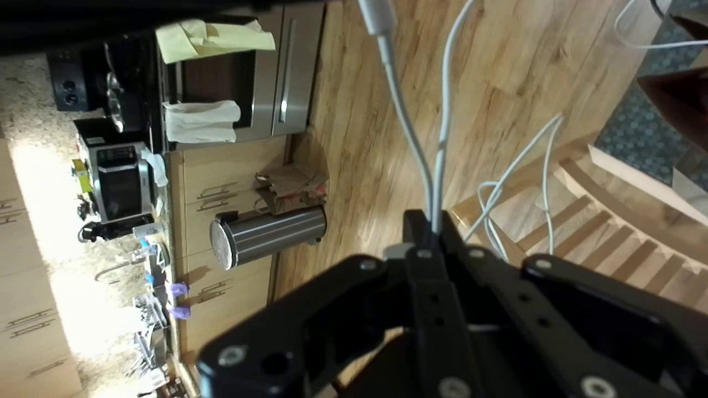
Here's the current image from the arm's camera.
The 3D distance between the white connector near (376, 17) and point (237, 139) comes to 2.182 meters.
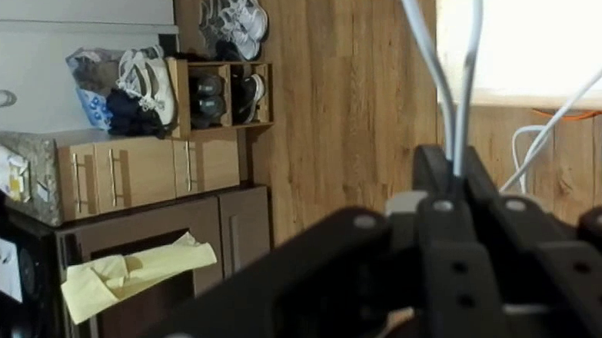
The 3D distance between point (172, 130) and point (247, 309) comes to 2.062 meters.
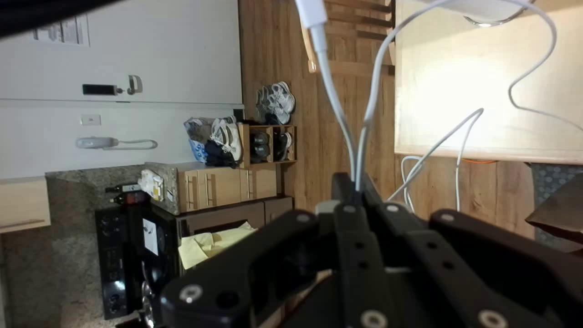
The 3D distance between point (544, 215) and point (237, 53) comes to 2.644 meters.
